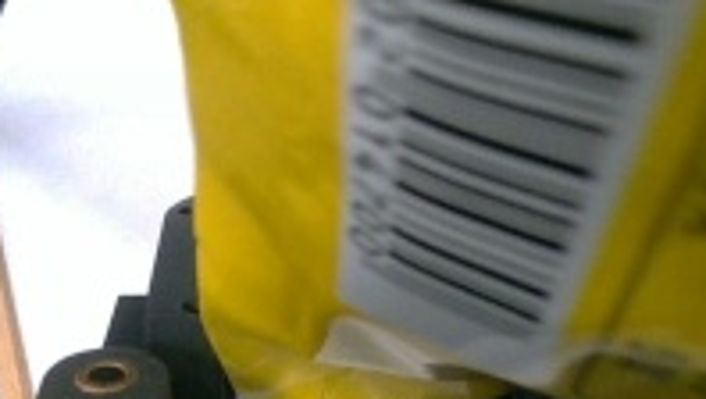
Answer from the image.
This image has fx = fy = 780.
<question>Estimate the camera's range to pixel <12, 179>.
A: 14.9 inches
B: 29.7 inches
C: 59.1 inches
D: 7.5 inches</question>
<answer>D: 7.5 inches</answer>
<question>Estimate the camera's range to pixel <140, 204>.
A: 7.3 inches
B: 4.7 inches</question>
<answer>A: 7.3 inches</answer>
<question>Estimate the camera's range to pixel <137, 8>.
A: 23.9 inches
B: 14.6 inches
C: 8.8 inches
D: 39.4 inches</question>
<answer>C: 8.8 inches</answer>
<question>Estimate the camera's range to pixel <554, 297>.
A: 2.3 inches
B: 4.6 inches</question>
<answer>A: 2.3 inches</answer>
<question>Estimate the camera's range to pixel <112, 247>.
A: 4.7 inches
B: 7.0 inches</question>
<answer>B: 7.0 inches</answer>
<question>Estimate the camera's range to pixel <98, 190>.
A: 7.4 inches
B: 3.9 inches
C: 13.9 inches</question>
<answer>A: 7.4 inches</answer>
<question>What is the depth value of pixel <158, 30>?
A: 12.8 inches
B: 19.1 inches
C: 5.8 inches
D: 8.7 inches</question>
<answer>D: 8.7 inches</answer>
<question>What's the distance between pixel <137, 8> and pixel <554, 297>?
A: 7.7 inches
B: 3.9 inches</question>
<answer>A: 7.7 inches</answer>
